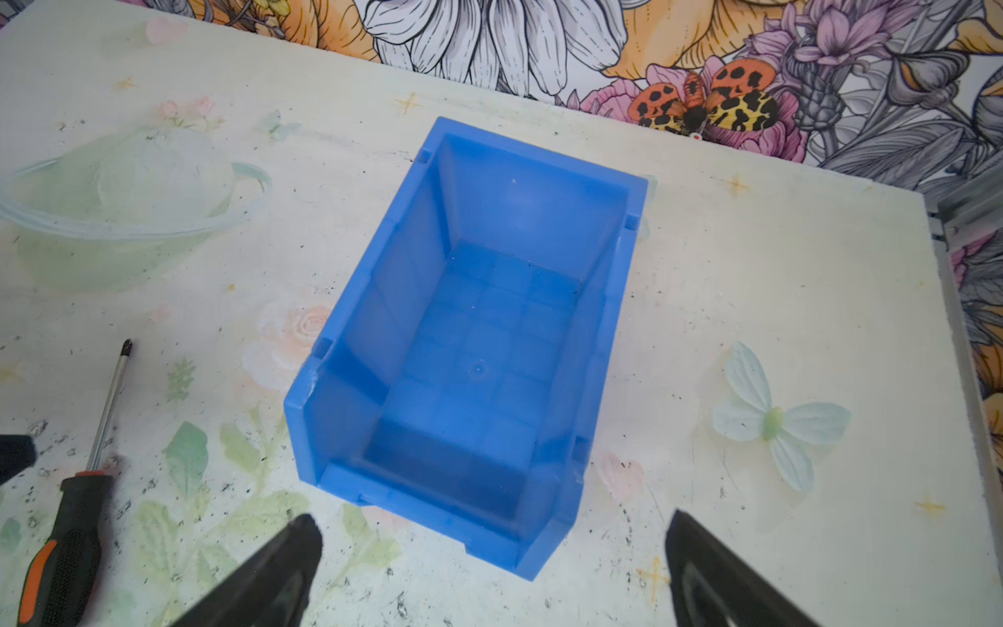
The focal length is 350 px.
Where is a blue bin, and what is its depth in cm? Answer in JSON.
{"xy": [444, 397], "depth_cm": 29.0}
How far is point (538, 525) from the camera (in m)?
0.183
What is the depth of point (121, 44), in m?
0.430
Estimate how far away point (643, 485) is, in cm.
27.4
